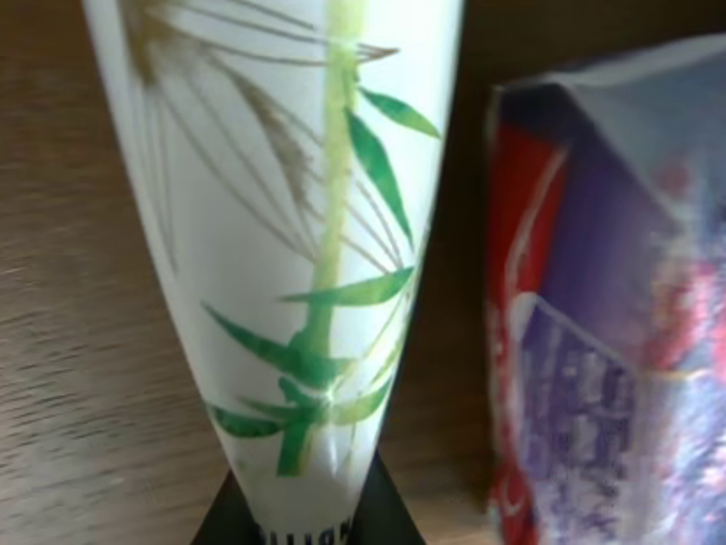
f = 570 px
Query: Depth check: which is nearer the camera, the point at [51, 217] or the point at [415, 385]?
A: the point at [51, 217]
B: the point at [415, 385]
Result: A
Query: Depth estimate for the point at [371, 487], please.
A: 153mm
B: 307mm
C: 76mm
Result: C
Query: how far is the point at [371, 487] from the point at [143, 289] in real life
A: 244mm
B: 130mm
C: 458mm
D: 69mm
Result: D
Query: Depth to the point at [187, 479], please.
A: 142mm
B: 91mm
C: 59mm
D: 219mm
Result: A
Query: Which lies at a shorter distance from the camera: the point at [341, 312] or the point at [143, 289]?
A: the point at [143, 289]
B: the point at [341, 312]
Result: B
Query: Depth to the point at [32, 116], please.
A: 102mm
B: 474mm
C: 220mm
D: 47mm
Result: A
